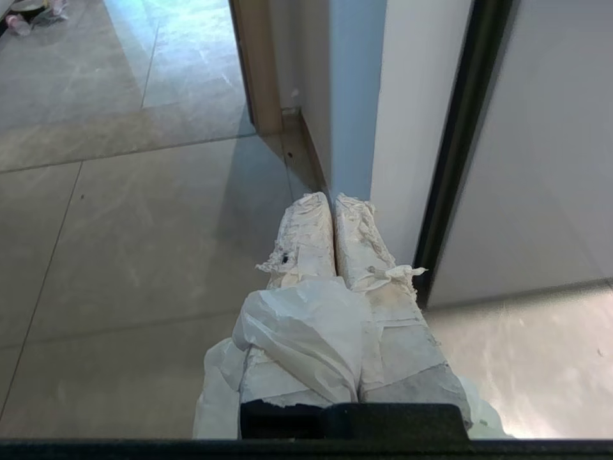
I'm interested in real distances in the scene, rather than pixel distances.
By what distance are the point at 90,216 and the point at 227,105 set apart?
1.959 ft

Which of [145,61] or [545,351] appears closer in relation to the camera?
[545,351]

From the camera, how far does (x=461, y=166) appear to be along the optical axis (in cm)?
56.8

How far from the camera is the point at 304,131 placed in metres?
1.24

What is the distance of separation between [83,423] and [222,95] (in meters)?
1.11

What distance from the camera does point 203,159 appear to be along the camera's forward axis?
1.23 metres

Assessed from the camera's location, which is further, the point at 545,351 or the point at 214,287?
the point at 214,287

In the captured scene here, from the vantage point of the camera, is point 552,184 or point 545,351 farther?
point 545,351

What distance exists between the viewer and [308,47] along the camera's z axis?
0.95 meters

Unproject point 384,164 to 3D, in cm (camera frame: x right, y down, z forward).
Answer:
(11.0, -9.4, 59.7)

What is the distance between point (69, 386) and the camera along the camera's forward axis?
2.557 ft

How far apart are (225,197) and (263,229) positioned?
16.5 cm

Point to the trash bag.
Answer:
[299,331]

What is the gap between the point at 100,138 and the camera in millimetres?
1324

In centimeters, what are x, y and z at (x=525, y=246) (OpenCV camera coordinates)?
(37.6, 2.8, 72.1)

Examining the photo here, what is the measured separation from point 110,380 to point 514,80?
83.1 cm

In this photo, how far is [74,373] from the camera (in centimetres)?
79.7

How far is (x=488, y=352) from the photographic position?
2.600ft
